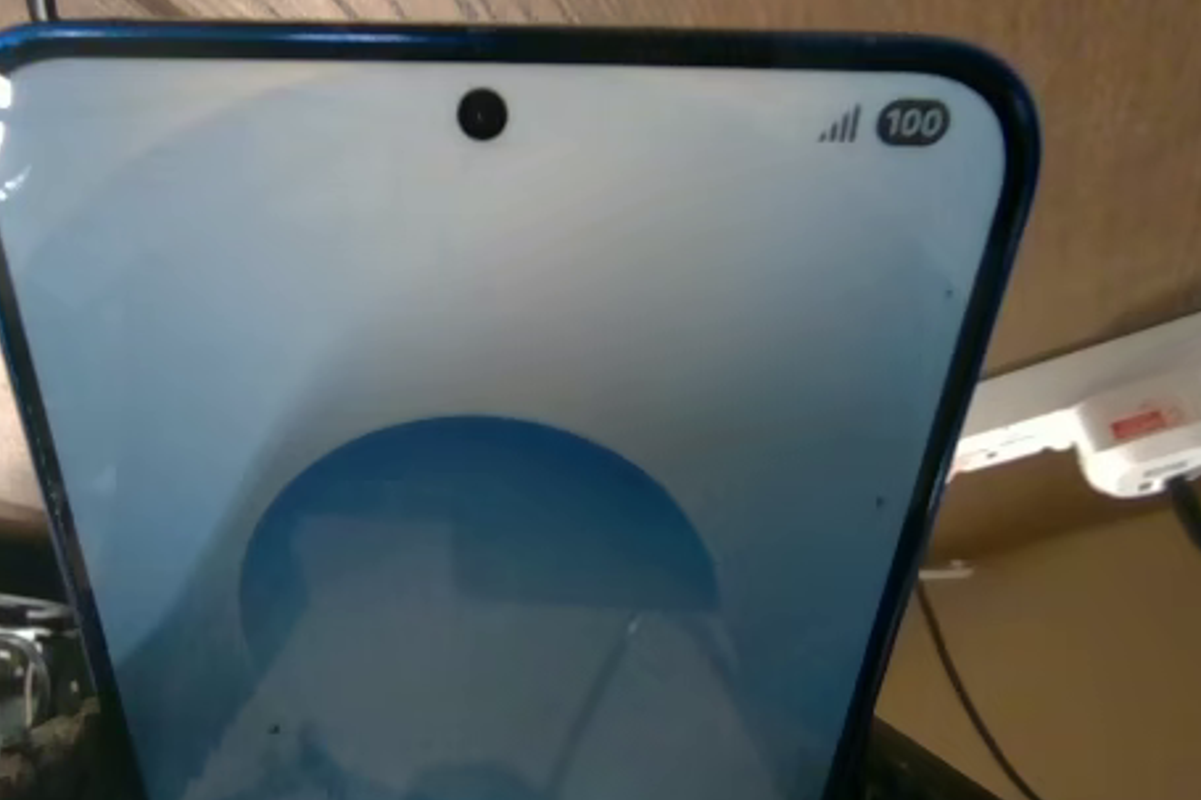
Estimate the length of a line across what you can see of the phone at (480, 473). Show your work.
True size ~ 7.5 cm
Endpoints: (40, 473), (941, 473)
Size in pixels = 941 - 40 = 901 px
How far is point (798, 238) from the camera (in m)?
0.060
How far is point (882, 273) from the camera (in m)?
0.061
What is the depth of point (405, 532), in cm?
7.5
